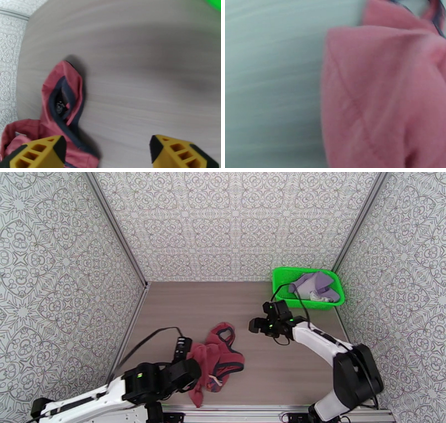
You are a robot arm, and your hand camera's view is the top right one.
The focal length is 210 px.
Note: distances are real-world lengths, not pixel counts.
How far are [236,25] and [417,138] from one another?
0.375 meters

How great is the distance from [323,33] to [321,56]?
0.039 m

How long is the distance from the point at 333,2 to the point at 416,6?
0.456 ft

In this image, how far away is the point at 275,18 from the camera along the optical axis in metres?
0.335

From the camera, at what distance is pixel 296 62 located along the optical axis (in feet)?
1.003

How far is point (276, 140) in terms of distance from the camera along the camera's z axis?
0.276 m

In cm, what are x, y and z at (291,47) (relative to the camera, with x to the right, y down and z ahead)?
(-6.8, -5.6, 31.4)

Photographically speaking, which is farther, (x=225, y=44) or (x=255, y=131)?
(x=225, y=44)

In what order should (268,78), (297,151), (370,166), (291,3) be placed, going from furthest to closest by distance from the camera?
(291,3), (268,78), (297,151), (370,166)

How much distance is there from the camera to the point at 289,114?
284 mm

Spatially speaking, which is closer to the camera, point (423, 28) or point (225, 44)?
point (423, 28)

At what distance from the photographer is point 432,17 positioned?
0.294 meters

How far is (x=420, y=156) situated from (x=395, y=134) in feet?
0.045

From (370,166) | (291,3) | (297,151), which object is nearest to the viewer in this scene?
(370,166)

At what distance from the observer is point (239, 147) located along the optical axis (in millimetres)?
278

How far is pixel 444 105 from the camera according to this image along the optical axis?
69 mm

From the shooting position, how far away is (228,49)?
0.330 m

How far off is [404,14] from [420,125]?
261mm

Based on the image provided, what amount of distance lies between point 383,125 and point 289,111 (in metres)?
0.236

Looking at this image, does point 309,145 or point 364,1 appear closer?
point 309,145

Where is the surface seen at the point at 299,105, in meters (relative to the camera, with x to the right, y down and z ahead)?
(-0.050, 0.028, 0.287)

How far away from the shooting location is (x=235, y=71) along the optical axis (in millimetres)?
314

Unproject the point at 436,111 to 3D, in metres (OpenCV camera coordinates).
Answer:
(0.035, 0.009, 0.067)
